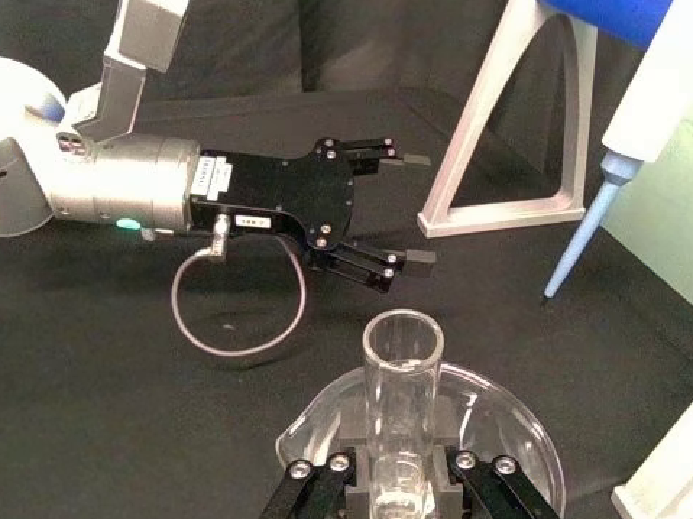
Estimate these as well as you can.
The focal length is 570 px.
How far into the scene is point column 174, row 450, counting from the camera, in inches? Looks like 13.1 inches.
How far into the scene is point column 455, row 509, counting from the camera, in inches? Looks like 5.6 inches.
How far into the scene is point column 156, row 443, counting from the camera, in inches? Looks like 13.2 inches.
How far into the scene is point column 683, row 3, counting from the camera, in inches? Looks like 10.1 inches.
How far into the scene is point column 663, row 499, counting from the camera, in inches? Looks like 11.4 inches.
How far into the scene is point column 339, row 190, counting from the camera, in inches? Looks like 13.7 inches.
